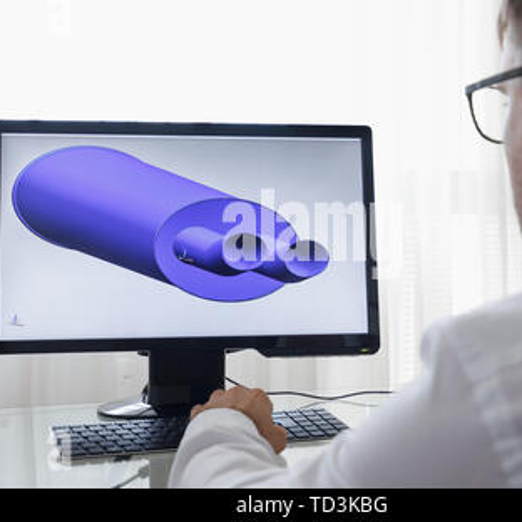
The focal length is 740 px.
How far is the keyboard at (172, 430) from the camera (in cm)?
98.4
